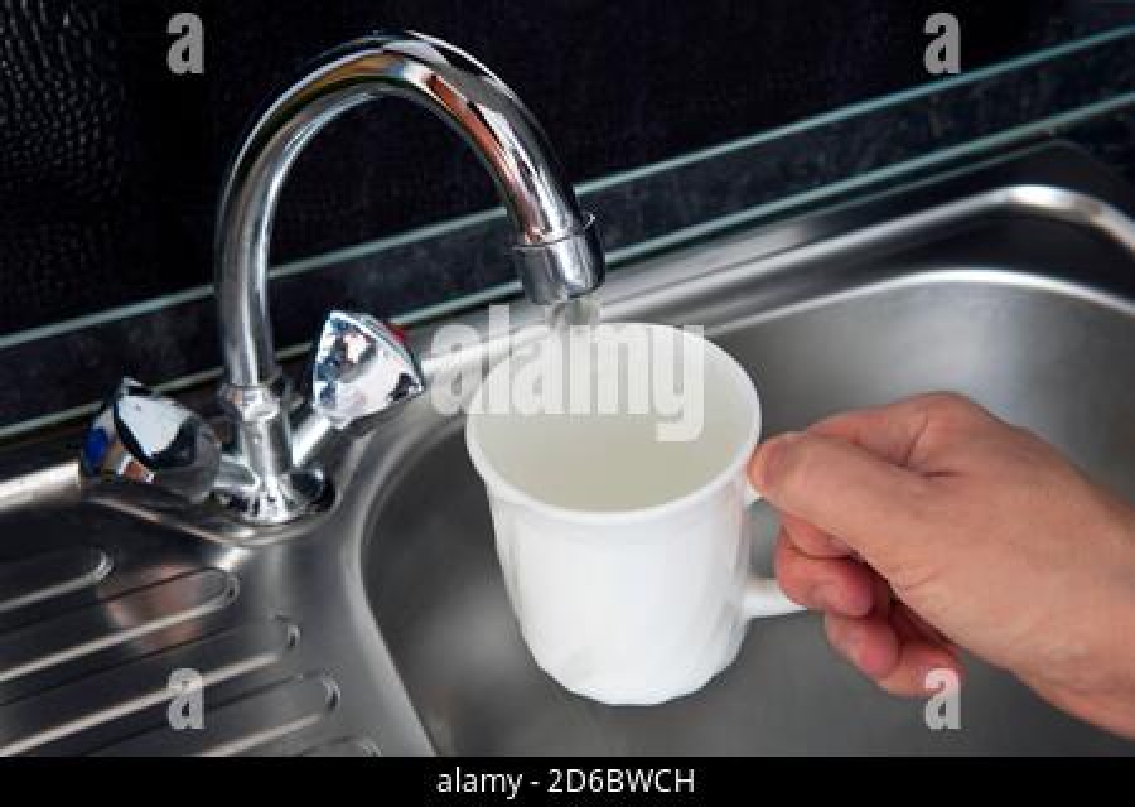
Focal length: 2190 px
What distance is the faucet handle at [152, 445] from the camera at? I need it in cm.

about 69.6 centimeters

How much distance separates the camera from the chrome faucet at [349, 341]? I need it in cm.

about 70.6 centimeters

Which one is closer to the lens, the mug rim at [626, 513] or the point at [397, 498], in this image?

the mug rim at [626, 513]

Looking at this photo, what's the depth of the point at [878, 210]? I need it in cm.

about 86.8 centimeters

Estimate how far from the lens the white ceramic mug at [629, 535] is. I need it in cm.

about 66.2 centimeters

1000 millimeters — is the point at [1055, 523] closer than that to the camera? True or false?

true

